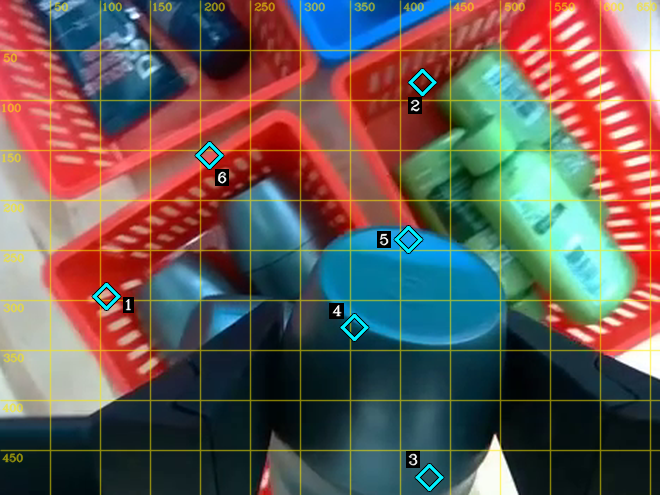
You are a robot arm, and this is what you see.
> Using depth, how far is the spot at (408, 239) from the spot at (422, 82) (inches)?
5.8 in.
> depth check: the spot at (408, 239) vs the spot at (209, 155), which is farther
The spot at (209, 155).
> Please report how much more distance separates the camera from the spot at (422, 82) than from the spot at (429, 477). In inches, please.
5.5 in.
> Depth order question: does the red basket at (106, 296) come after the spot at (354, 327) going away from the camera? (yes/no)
Yes.
